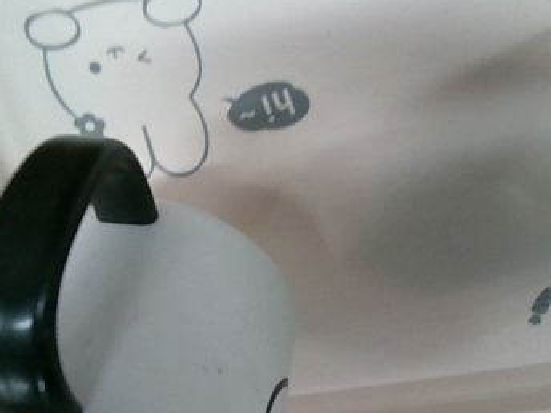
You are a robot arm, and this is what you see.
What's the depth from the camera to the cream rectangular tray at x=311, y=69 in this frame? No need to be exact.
214mm

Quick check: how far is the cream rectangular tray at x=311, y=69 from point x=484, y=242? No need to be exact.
92mm

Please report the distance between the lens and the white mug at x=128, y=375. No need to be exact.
120mm

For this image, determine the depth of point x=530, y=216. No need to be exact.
229mm

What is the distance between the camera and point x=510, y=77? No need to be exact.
212mm

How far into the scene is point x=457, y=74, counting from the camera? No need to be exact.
212mm

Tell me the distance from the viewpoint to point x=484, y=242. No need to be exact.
234mm

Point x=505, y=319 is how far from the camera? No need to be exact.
245mm

